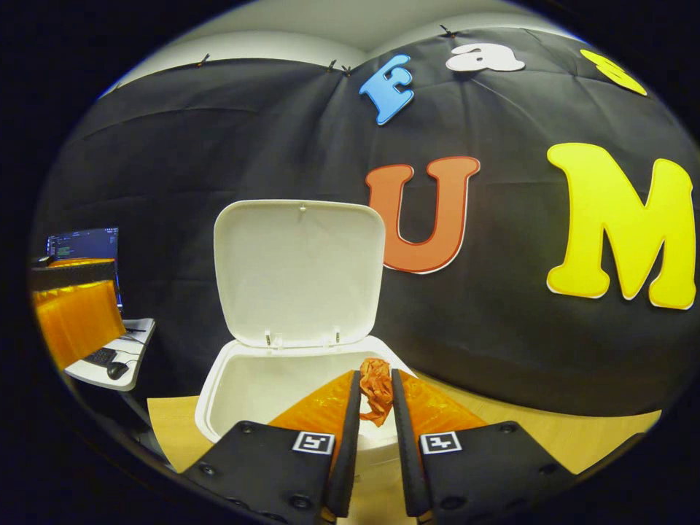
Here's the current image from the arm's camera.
Q: I'd like to know which is nearer the camera: pixel [490, 335] or pixel [359, 144].
A: pixel [490, 335]
Q: Need depth of pixel [217, 229] from the camera.
A: 23.7 cm
Q: Need depth of the open white bin at pixel [251, 383] from the camera.
A: 26.5 cm
Q: Is pixel [502, 312] farther from the camera than pixel [271, 375], or is it the other way around?
A: pixel [502, 312]
